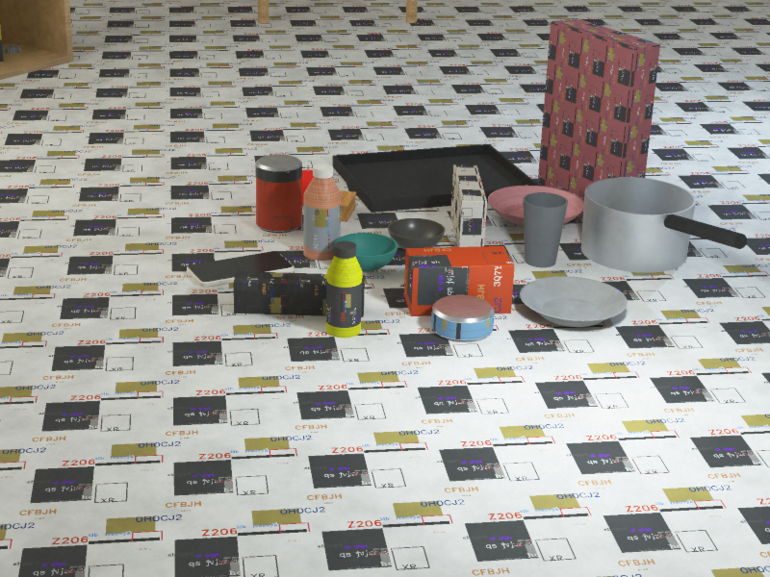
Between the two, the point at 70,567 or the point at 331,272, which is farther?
the point at 331,272

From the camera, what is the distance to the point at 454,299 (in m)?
1.898

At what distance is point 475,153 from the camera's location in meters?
2.570

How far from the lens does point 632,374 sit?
1.786m

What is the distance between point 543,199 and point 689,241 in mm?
276

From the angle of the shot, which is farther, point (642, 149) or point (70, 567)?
point (642, 149)

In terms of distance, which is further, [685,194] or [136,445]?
[685,194]

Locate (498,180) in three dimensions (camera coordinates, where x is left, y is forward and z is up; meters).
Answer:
(-0.201, 2.447, 0.193)

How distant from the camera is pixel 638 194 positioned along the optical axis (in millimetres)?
2214

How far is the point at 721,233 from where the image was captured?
1.938 meters

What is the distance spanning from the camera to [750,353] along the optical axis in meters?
1.853

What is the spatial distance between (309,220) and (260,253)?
0.092 meters

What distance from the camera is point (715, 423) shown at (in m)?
1.675

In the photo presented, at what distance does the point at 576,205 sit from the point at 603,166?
0.264ft

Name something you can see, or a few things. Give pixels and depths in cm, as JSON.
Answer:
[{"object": "bottle", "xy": [344, 292], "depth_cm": 183.0}, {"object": "bowl", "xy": [372, 249], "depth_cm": 210.9}]

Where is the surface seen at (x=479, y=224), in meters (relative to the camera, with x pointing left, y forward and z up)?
(-0.146, 2.116, 0.099)

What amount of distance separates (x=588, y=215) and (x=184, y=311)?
643 mm

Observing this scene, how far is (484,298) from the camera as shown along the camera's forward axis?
1.929m
